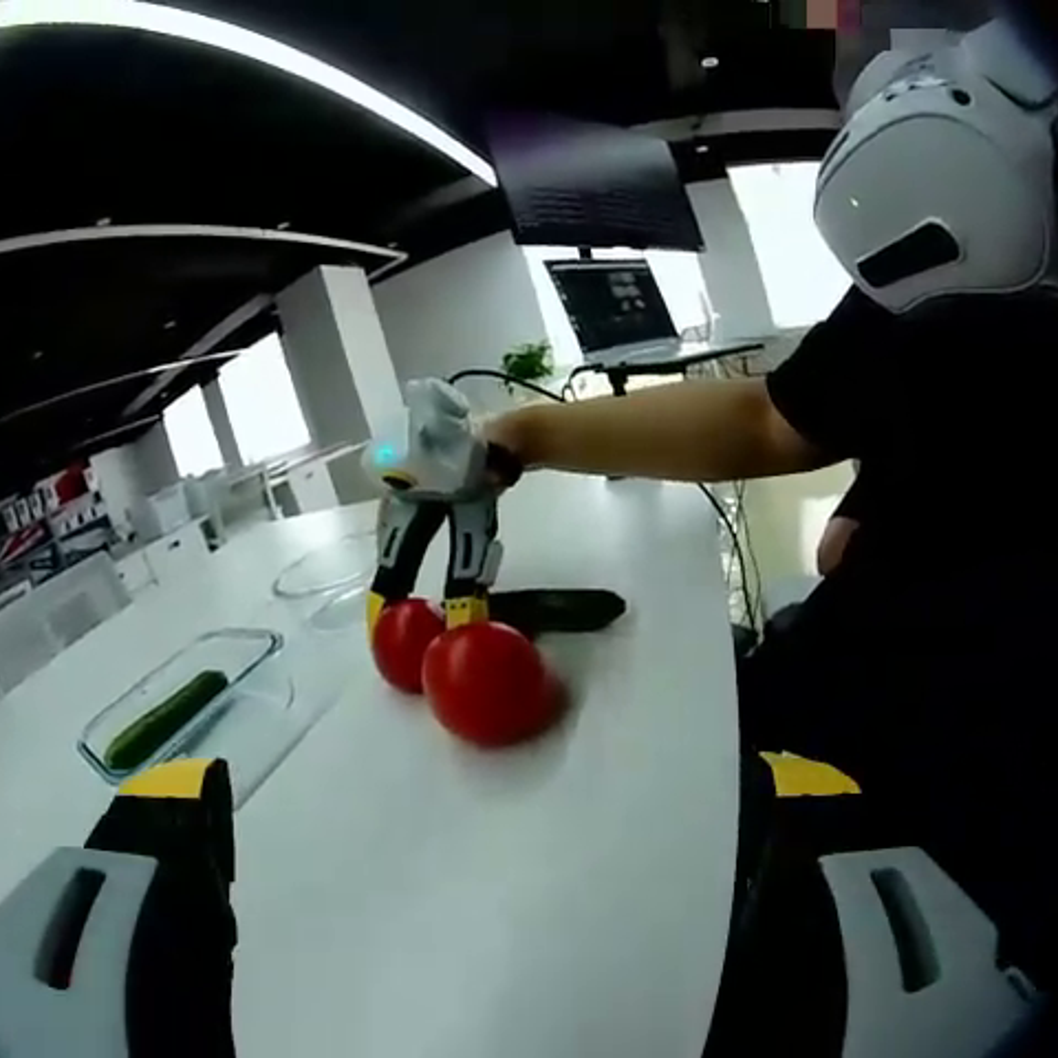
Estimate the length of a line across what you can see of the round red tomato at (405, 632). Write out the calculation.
Actual span ~ 6.5 cm
Edges: (388, 682), (418, 599)
Span in the image = sqrt((418 - 388)**2 + (682 - 599)**2) = 88 px
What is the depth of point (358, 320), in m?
4.01
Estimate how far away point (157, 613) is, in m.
0.73
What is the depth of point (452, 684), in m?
0.24
